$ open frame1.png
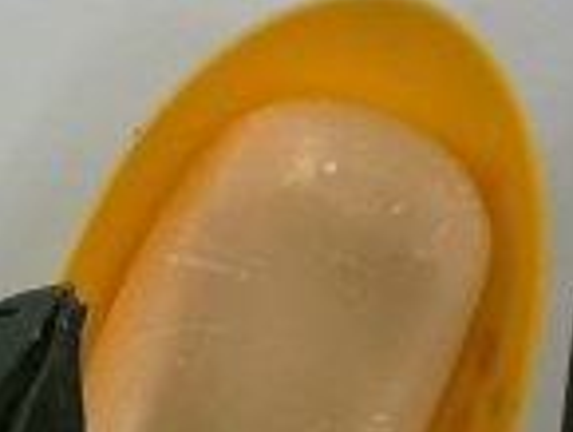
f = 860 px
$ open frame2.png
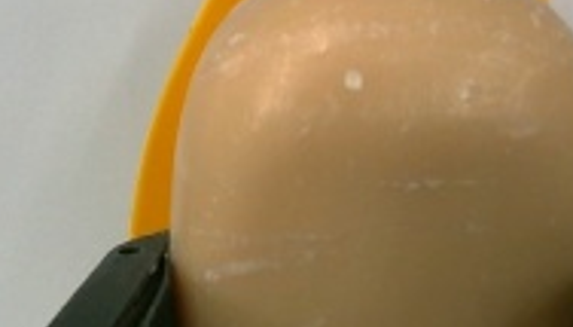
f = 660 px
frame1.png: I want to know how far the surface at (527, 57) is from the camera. From the lens, the surface at (527, 57) is about 7.7 inches away.
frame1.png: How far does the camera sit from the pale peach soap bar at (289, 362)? Relative to the camera, the pale peach soap bar at (289, 362) sits at a depth of 5.6 inches.
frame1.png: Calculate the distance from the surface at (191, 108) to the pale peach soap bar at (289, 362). The straight-line distance between the surface at (191, 108) and the pale peach soap bar at (289, 362) is 1.8 inches.
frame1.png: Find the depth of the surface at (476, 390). The surface at (476, 390) is at a depth of 5.8 inches.
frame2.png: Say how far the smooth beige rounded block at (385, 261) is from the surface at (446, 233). The actual distance between the smooth beige rounded block at (385, 261) and the surface at (446, 233) is close to 0.3 inches.
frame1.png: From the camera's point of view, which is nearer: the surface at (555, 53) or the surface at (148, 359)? Depth-wise, of the surface at (555, 53) and the surface at (148, 359), the nearer is the surface at (148, 359).
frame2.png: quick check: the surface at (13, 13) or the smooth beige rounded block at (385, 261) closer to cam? Of the surface at (13, 13) and the smooth beige rounded block at (385, 261), the shallower in depth is the smooth beige rounded block at (385, 261).
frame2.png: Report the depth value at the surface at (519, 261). In camera coordinates, the surface at (519, 261) has a depth of 3.1 inches.
